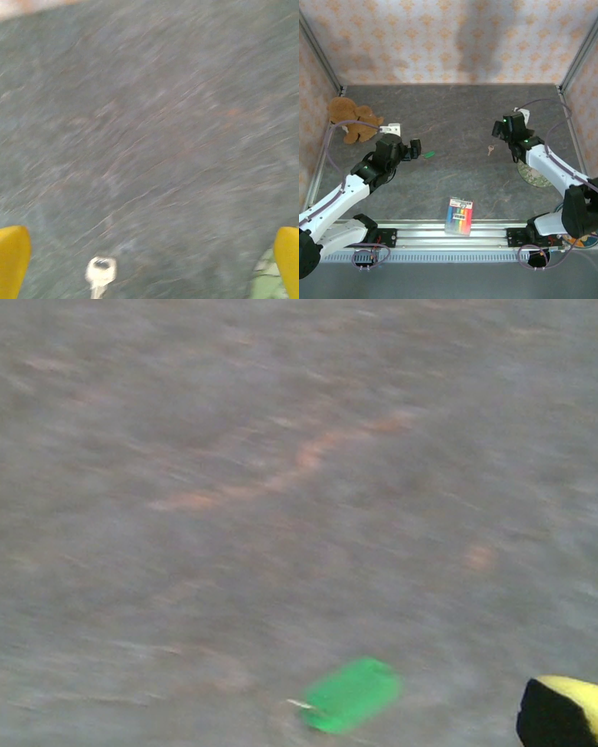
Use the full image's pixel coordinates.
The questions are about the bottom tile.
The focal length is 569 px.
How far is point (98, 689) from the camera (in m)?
0.258
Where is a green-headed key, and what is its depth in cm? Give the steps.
Location: (351, 694)
Edges: (332, 672), (363, 721)
Apparent size = √((363 - 332)² + (721 - 672)²) = 58 px
Actual size ≈ 2.7 cm
Distance from the camera = focal length × actual size / apparent size = 569 × 2.7 / 58 = 26.5 cm
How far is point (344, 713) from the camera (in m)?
0.268
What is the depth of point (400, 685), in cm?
27.8
